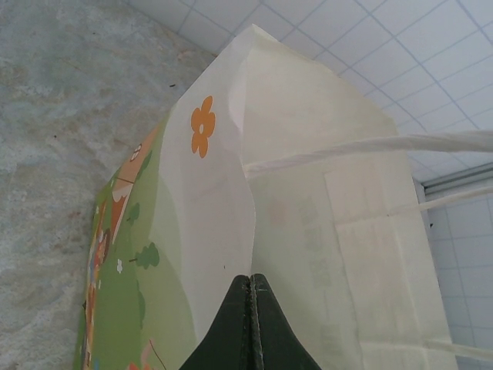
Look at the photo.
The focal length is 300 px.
Give the orange flower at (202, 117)'s location relative to the fingertip point as (x, y, z) in cm; axes follow the camera with x forward, y right, z down.
2.6, -1.8, -6.1
